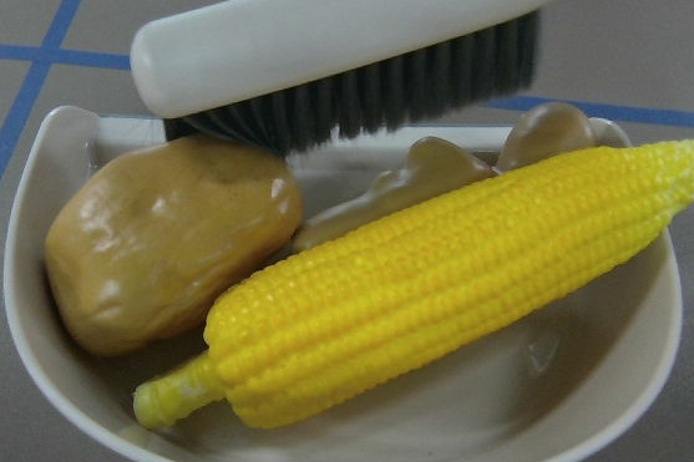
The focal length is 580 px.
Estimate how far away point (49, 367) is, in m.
0.165
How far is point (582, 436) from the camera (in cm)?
15.7
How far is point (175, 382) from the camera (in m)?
0.170
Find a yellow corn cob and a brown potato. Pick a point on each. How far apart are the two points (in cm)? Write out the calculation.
Yellow corn cob: pixel (455, 274), depth ≈ 17.1 cm
Brown potato: pixel (170, 239), depth ≈ 18.3 cm
Offset across the image ≈ 8.8 cm
Depth offset = 18.3 − 17.1 = 1.2 cm
Straight-line distance = √(offset across the image² + depth offset²) = √(8.8² + 1.2²) = 8.9 cm
